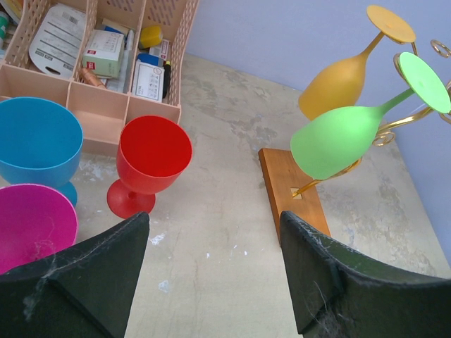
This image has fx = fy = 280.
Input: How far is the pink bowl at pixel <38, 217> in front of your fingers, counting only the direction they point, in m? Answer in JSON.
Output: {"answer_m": 0.069}
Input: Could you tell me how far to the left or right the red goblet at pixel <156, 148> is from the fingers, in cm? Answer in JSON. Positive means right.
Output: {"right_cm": -8.7}
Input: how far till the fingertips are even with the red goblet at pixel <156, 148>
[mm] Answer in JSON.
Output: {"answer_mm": 185}
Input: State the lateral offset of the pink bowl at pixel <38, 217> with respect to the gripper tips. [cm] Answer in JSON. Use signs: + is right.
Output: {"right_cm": -18.4}
